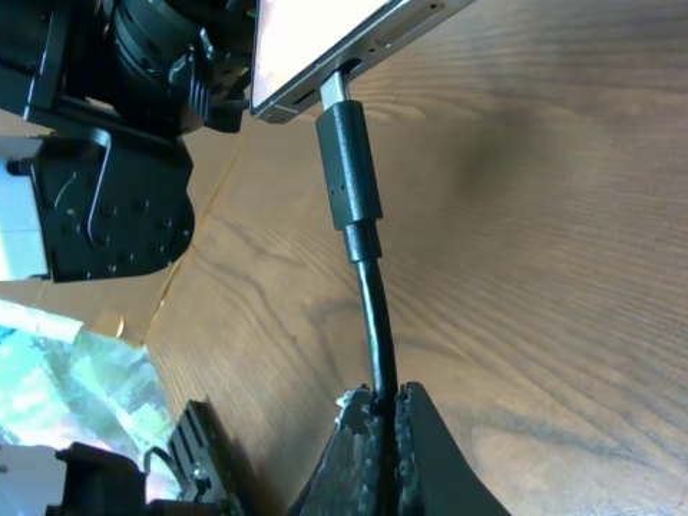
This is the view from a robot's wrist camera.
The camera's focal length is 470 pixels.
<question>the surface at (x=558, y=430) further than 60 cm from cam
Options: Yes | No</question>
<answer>No</answer>
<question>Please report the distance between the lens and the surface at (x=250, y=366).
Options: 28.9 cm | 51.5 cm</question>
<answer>51.5 cm</answer>
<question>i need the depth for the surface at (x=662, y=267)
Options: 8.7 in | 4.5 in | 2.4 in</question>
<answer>8.7 in</answer>
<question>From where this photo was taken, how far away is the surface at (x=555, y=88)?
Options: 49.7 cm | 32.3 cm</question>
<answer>32.3 cm</answer>
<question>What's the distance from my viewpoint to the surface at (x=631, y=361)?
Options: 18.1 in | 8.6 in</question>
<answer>8.6 in</answer>
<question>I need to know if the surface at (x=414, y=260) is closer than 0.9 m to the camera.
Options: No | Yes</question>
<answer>Yes</answer>
